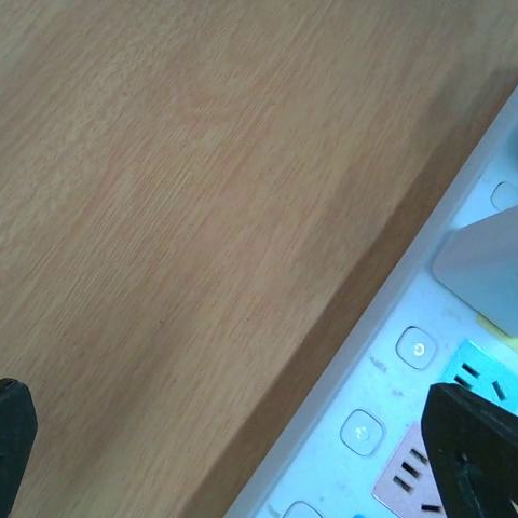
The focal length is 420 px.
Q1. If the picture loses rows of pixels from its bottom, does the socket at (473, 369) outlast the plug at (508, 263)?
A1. no

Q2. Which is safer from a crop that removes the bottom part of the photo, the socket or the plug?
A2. the plug

